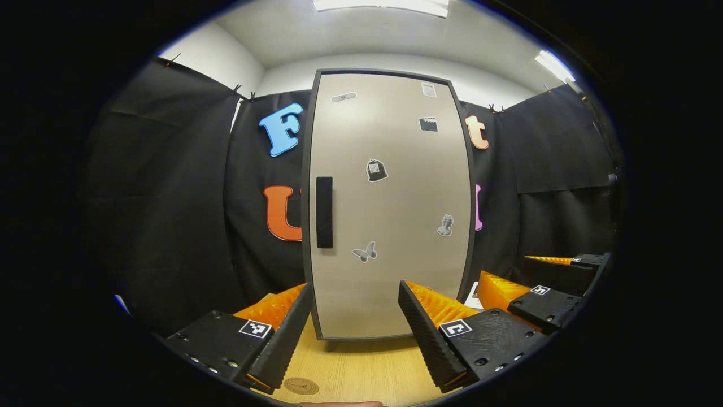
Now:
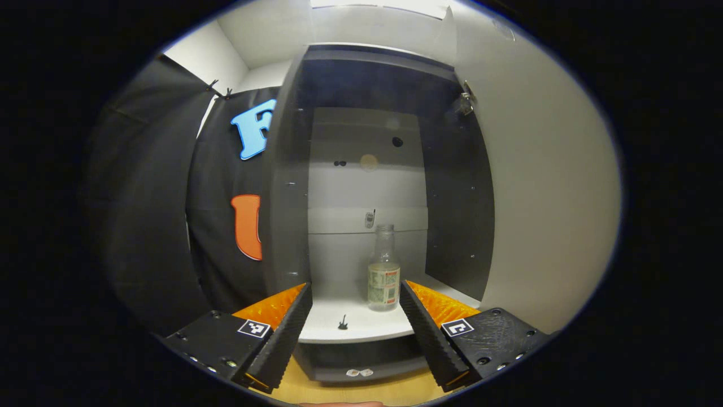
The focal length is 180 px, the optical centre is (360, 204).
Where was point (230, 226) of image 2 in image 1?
[262, 212]
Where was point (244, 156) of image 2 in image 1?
[273, 153]
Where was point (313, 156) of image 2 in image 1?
hidden
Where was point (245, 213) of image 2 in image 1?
[276, 201]
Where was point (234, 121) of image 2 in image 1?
[261, 122]
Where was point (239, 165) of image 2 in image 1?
[269, 161]
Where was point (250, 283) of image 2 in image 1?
[281, 262]
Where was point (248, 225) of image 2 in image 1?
[279, 212]
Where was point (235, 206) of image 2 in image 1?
[267, 195]
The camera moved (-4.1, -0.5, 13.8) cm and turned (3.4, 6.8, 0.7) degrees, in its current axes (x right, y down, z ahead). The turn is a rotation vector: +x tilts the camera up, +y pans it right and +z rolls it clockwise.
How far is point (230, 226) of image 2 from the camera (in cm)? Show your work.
Match in image 1: (262, 212)
Lens distortion: too large to triangulate
Depth by eye ≈ 56.3 cm
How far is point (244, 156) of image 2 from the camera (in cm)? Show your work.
Match in image 1: (273, 153)
Lens distortion: too large to triangulate
Depth by eye ≈ 62.1 cm
